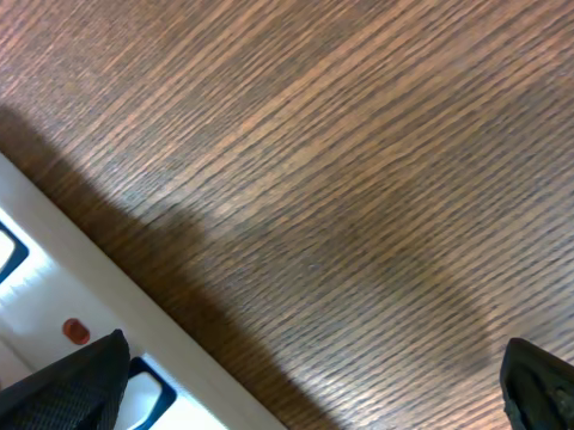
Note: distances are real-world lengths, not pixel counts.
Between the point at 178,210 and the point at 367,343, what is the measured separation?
6.6 cm

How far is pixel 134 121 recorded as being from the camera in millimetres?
114

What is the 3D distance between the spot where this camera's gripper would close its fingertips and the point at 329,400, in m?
0.03

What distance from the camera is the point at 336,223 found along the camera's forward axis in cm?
10.4

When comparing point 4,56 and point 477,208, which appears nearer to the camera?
point 477,208

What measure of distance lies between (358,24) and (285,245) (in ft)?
0.20

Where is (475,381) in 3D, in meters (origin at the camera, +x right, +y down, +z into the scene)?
(0.051, 0.045, 0.101)

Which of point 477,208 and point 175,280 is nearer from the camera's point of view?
point 477,208

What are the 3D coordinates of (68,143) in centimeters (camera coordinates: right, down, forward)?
(-6.5, -2.1, 12.0)

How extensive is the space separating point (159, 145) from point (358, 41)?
2.41 inches

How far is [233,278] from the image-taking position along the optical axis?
0.11 metres

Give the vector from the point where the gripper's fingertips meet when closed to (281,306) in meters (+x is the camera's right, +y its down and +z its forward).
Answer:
(-0.008, -0.008, 0.017)

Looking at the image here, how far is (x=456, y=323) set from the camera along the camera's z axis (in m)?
0.10

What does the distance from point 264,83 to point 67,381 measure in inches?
3.15

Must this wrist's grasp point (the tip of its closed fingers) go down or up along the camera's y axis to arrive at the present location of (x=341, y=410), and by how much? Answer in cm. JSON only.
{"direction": "down", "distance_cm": 2.2}

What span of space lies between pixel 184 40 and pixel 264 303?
0.250 ft

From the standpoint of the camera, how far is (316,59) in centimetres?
9.9

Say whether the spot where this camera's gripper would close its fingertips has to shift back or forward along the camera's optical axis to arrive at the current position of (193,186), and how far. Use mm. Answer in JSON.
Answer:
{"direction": "forward", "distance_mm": 18}

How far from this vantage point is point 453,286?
99 mm

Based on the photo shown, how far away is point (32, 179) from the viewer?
0.408 feet

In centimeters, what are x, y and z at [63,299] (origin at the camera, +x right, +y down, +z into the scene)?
(-5.9, 2.3, 10.8)

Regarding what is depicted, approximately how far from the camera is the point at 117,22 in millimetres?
111

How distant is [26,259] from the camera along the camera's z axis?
0.11 m

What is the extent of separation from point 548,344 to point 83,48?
5.95 inches
